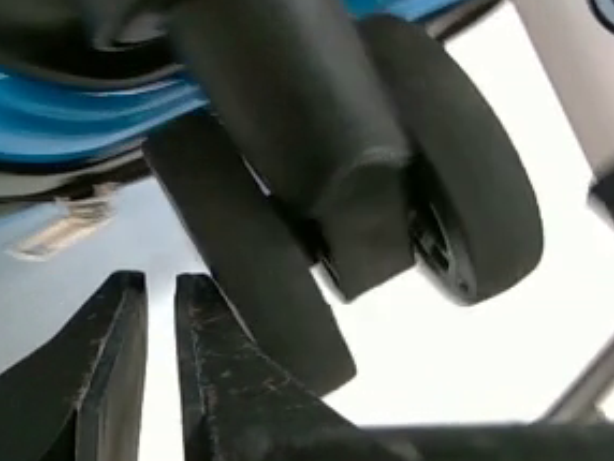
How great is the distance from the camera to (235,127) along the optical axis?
0.120 m

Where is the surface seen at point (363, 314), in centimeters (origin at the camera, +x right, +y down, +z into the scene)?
(2.9, 4.4, 45.8)

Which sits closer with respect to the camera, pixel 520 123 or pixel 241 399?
pixel 241 399

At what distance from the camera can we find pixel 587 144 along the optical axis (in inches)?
29.40

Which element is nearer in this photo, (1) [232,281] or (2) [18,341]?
(1) [232,281]

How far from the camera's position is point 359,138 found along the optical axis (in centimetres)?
11.9

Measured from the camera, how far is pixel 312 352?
132 mm

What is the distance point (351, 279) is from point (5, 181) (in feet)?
0.241

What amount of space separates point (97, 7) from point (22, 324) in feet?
0.737

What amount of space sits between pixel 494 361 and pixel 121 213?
0.898 feet

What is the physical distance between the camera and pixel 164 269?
14.37 inches

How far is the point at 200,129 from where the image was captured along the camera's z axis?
0.132m

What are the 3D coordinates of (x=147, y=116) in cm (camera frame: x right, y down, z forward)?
(-3.3, -2.3, 16.8)

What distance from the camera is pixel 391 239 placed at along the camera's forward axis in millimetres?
141

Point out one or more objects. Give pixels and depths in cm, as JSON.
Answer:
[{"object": "caster", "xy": [357, 187], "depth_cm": 12.5}]

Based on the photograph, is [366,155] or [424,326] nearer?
[366,155]

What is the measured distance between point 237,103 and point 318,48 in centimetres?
1.4

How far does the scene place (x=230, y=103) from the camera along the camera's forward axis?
118 mm
